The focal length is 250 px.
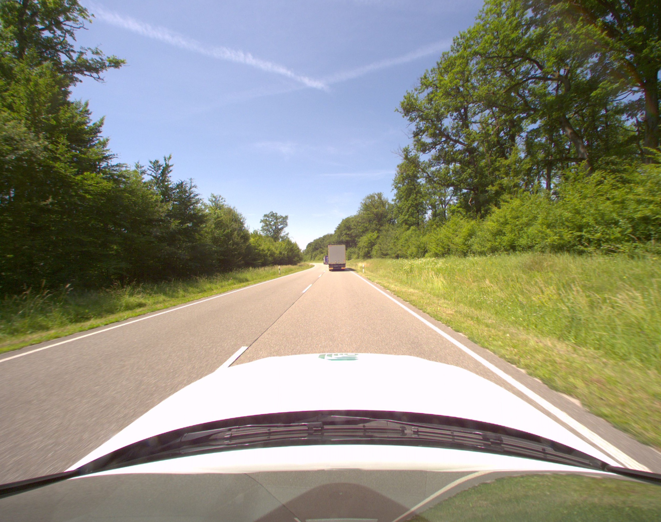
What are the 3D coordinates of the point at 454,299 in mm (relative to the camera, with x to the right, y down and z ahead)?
(4464, 1488, 9273)

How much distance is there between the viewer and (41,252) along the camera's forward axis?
419 inches

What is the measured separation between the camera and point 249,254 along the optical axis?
33.1 m

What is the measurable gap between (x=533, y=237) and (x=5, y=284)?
74.9 ft

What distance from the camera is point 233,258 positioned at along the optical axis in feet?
94.1

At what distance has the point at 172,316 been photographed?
715cm

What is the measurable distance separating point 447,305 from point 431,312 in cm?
149

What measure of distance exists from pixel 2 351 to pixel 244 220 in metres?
29.7

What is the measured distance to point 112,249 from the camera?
493 inches

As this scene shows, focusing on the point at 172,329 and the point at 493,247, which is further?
the point at 493,247

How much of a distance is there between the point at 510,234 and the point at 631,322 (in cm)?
1059

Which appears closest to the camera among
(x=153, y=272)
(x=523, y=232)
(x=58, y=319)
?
(x=58, y=319)

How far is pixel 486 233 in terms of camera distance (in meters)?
16.5

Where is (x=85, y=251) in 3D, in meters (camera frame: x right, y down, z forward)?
(-11.70, -0.35, 11.58)

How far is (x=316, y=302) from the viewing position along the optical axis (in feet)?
29.9

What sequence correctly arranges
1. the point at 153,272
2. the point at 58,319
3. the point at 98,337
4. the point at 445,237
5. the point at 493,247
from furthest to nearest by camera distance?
the point at 445,237
the point at 153,272
the point at 493,247
the point at 58,319
the point at 98,337

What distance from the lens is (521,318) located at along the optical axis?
6238 mm

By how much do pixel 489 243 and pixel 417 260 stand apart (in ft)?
34.8

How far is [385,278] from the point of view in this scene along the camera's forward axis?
20.3 m

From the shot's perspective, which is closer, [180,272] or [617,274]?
[617,274]

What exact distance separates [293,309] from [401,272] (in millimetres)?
15760

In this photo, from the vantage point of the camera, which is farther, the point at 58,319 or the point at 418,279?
the point at 418,279

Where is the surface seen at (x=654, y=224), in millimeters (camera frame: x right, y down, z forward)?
(9112, -991, 7063)
